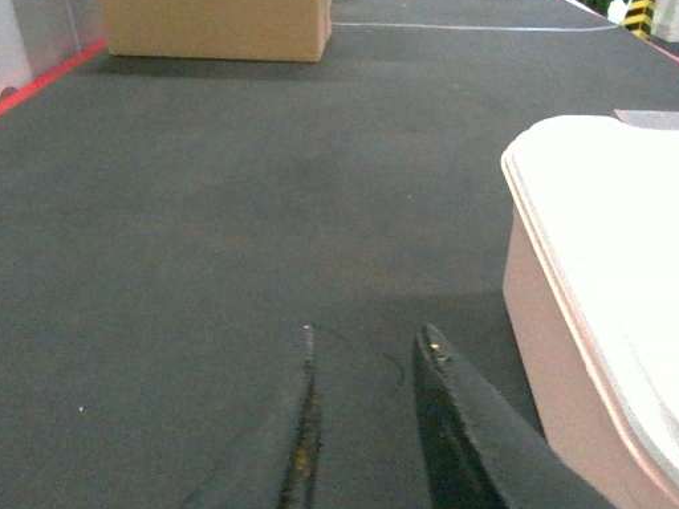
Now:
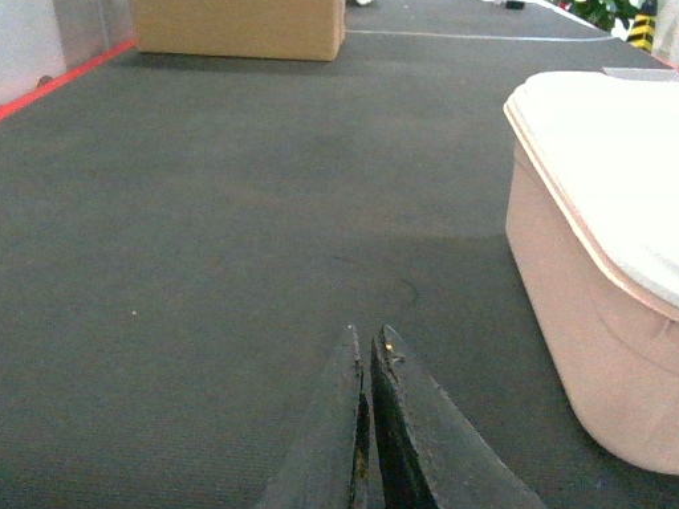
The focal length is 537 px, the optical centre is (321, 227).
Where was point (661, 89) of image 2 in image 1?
out of view
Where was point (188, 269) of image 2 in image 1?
[147, 346]
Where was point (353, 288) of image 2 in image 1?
[331, 368]
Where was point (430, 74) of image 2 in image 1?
[421, 77]
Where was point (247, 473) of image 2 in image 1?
out of view
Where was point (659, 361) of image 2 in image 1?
out of view
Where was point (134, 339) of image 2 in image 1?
[78, 448]
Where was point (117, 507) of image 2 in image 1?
out of view
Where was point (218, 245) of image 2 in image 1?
[181, 312]
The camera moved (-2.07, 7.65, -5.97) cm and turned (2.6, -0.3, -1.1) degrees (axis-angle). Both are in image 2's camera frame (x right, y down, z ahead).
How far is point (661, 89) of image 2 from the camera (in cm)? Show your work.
In image 1: out of view, so can't triangulate
Depth ≈ 43.8 cm
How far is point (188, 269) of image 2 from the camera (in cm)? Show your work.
In image 1: (147, 346)
Lens distortion: small
With the camera's turn undone = (147, 346) rotated by (-2.6, 0.3, 1.1) degrees = (146, 368)
Shift in y = 368 − 269 = 99 px
Pixels from centre = 368 − 227 = 141 px
Depth = (focal length × move down − pixels from centre × move ahead) ÷ shift = (537 × 7.65 − 141 × (-5.97)) ÷ 99 = (4108.05 − (-841.77)) ÷ 99 = 4949.82 ÷ 99 = 50.0 cm
